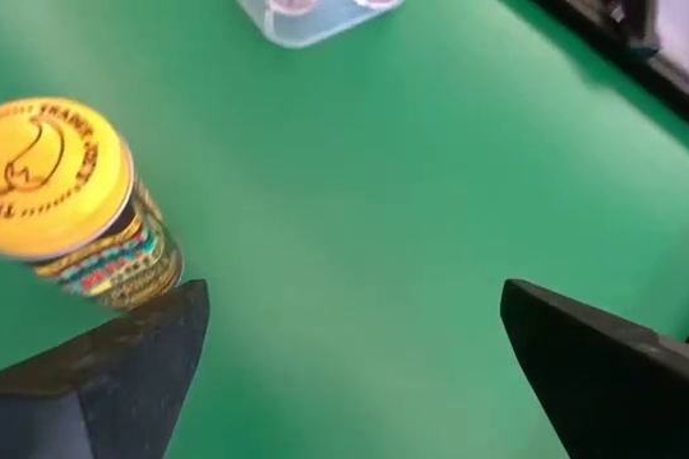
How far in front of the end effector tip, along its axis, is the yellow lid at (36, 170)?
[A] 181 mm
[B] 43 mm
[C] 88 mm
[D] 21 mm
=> [D] 21 mm
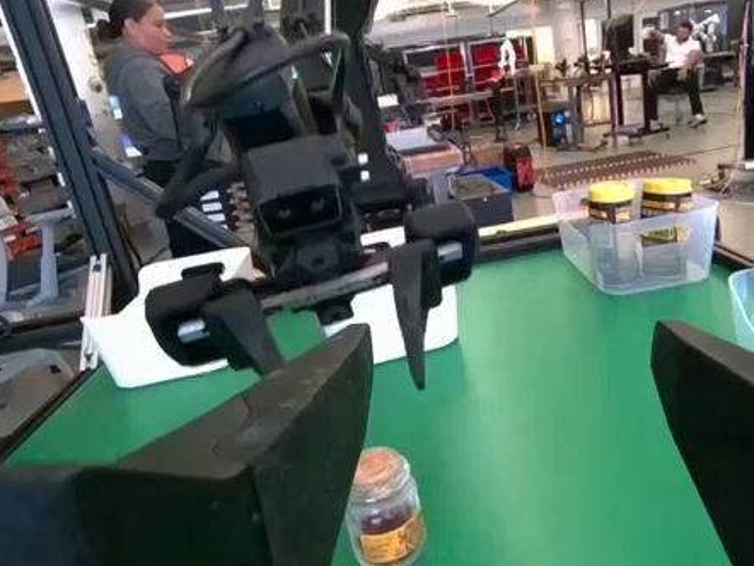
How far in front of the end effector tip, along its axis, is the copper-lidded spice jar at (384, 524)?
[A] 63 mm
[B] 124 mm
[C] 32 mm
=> [B] 124 mm
